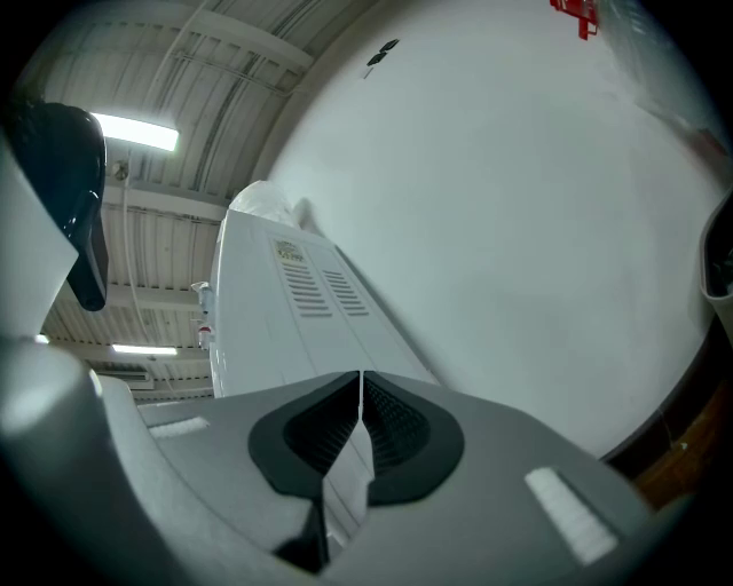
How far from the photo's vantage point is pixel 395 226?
1.164 feet

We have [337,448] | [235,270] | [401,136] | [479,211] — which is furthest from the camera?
[401,136]

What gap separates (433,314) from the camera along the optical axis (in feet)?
0.93

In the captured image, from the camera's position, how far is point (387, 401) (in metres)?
0.08

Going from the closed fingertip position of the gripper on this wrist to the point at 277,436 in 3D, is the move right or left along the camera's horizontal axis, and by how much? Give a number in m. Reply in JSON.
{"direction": "left", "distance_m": 0.023}

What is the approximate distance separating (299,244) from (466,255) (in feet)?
1.06

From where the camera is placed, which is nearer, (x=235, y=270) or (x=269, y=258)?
(x=235, y=270)

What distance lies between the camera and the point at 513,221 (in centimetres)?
20.7

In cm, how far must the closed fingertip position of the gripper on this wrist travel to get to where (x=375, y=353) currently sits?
13.8

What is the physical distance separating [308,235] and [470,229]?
0.36 meters

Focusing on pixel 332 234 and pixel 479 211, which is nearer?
pixel 479 211

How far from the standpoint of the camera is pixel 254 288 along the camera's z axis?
0.19m

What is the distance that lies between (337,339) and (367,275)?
206 mm

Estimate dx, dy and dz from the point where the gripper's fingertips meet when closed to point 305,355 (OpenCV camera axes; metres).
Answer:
(-0.057, 0.016, 0.063)

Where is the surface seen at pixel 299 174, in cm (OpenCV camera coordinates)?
(-34.2, -59.1, 76.3)

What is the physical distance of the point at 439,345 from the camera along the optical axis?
0.888ft

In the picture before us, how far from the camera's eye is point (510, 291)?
20.9cm

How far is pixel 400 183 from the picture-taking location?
13.98 inches

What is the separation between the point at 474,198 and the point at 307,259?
324mm

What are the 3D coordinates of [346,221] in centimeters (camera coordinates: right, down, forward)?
(-5.6, -19.1, 46.6)

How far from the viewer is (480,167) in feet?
0.78

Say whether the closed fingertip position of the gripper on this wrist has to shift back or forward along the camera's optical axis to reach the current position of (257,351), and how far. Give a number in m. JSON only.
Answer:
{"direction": "forward", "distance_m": 0.031}

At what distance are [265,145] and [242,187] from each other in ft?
2.01

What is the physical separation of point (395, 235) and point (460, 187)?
6.20 inches

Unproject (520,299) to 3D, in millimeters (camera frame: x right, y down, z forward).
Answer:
(218, 14, 198)

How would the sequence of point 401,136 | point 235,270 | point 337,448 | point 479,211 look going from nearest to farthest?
1. point 337,448
2. point 235,270
3. point 479,211
4. point 401,136

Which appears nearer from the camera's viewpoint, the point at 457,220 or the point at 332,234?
the point at 457,220
